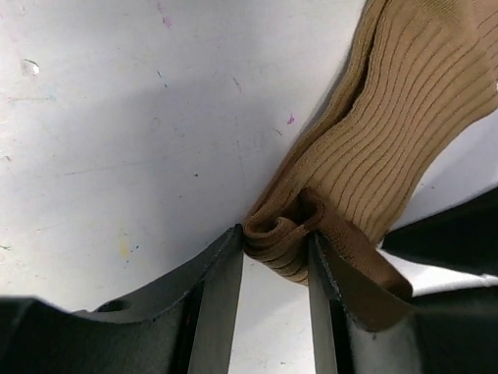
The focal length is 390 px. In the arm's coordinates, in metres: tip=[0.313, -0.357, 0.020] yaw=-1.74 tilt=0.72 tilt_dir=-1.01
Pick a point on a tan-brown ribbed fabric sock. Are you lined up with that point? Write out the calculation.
Tan-brown ribbed fabric sock: at (450, 21)
Going straight down, the gripper lands at: (273, 236)
Offset right in the image ≈ 0.076 m
Offset up in the image ≈ 0.077 m
Image right, in the arm's axes = (cos(yaw), sin(yaw)) = (cos(-1.74), sin(-1.74)) = (-0.168, -0.986)
Image up, in the arm's axes = (-sin(yaw), cos(yaw)) = (0.986, -0.168)
Move = offset right · image right + offset up · image up = 0.076 · (-0.168, -0.986) + 0.077 · (0.986, -0.168) = (0.063, -0.088) m
Target = tip + move = (0.313, -0.357) + (0.063, -0.088) = (0.376, -0.445) m
Length of the move = √(0.063² + (-0.088)²) = 0.108 m
Lined up (within 0.02 m)? 0.108 ≥ 0.02, so no
